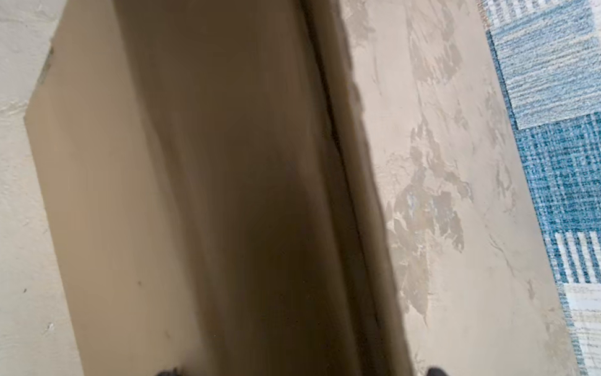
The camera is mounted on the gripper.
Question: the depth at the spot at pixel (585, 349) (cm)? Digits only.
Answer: 60.1

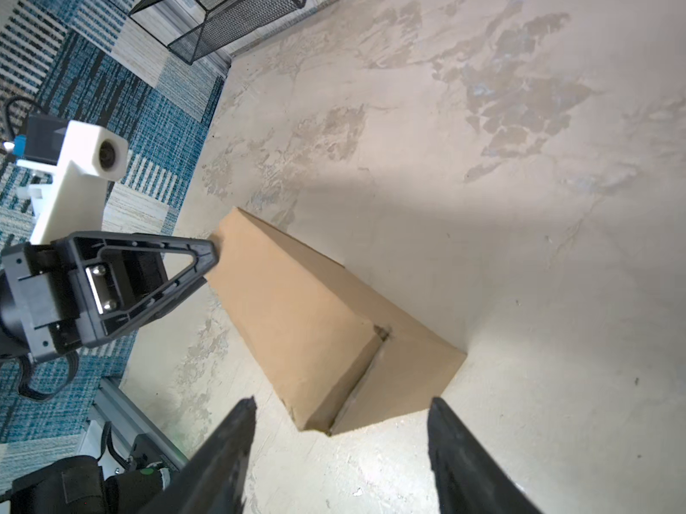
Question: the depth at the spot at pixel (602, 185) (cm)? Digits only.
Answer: 22.2

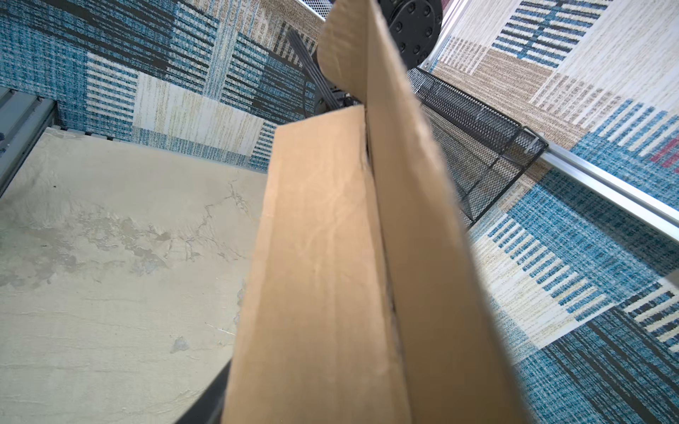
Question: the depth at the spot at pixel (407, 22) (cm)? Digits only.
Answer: 18.1

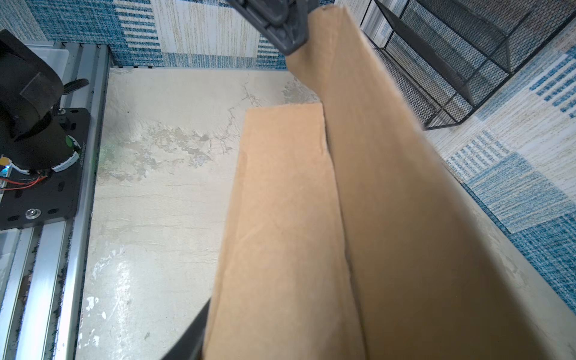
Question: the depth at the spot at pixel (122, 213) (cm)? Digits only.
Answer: 28.1

